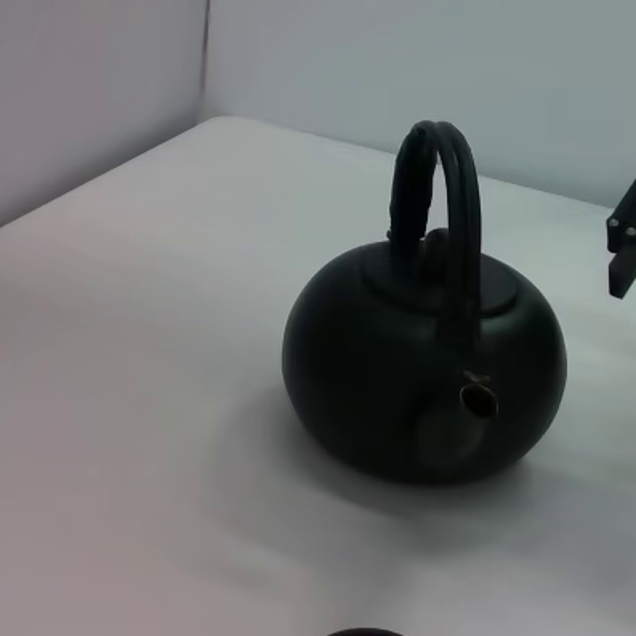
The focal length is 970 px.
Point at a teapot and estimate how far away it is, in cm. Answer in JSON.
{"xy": [425, 362], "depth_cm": 40.5}
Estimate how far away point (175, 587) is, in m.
0.371
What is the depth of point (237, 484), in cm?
43.0
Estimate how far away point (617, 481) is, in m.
0.484
